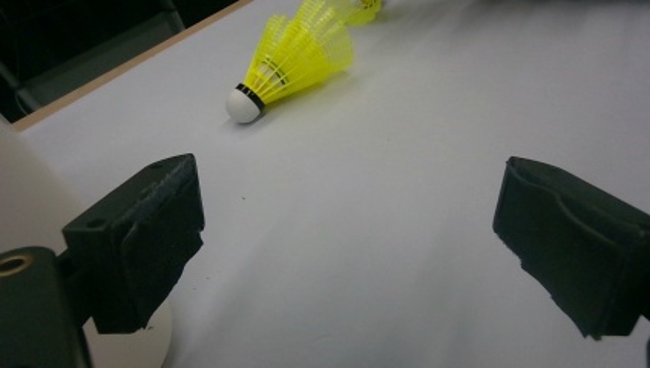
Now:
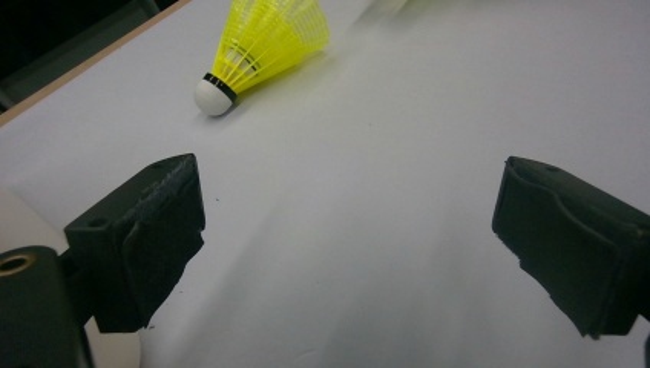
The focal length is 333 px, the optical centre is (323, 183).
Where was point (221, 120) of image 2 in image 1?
[248, 127]
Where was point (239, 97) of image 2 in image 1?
[267, 107]
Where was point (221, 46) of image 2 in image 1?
[254, 60]
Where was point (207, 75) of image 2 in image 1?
[240, 86]
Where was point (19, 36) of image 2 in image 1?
[53, 41]
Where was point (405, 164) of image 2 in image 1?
[419, 177]
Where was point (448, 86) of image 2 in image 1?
[462, 109]
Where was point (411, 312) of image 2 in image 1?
[420, 306]
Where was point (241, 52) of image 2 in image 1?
[272, 67]
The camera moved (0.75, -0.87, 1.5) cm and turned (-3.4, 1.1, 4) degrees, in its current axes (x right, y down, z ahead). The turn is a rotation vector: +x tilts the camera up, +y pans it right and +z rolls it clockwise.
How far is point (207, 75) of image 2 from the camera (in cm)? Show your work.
In image 1: (240, 86)
Lens distortion: small
Without the rotation = (240, 86) rotated by (3.4, -1.1, -4) degrees = (224, 70)
Parallax in x = 224 − 207 = 17 px
Pixels from centre = 224 − 323 = -99 px
Depth = (focal length × move right − pixels from centre × move ahead) ÷ parallax = (333 × 0.75 − (-99) × 1.5) ÷ 17 = (249.75 − (-148.5)) ÷ 17 = 398.25 ÷ 17 = 23.4 cm
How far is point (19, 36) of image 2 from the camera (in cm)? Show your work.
In image 1: (53, 41)
Lens distortion: small
Without the rotation = (53, 41) rotated by (3.4, -1.1, -4) degrees = (24, 35)
Parallax in x = 24 − 19 = 5 px, too small to triangulate
Estimated depth ≈ 129.5 cm
